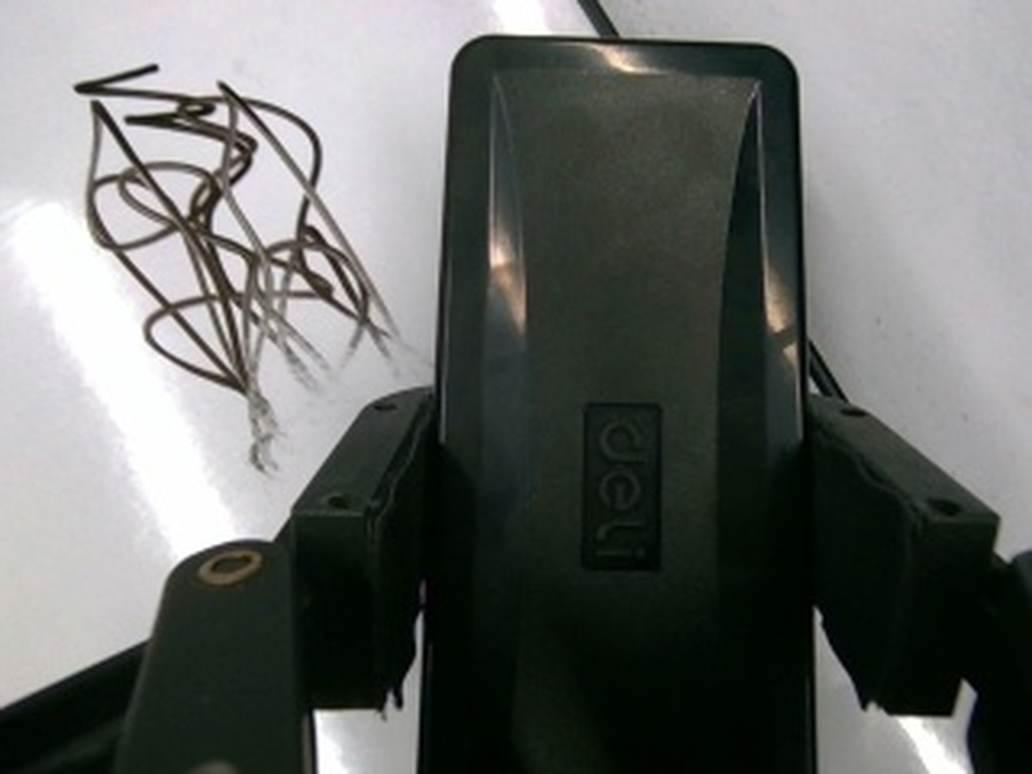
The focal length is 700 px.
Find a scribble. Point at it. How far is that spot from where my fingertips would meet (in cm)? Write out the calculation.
Where the fingertips would meet: at (592, 427), depth ~ 11.2 cm
Scribble: at (220, 227), depth ~ 12.1 cm
Ahead = object depth - fingertip depth = 12.1 - 11.2 = 0.9 cm
Right of the fingertips ~ -6.4 cm
Down from the fingertips ~ -3.4 cm
Distance = sqrt(ahead**2 + right**2 + down**2) = sqrt(0.9**2 + (-6.4)**2 + (-3.4)**2) = 7.3 cm
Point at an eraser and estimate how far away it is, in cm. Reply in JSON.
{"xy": [614, 243], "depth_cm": 8.1}
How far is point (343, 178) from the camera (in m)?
0.124
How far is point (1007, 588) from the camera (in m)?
0.060
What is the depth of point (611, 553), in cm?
7.5
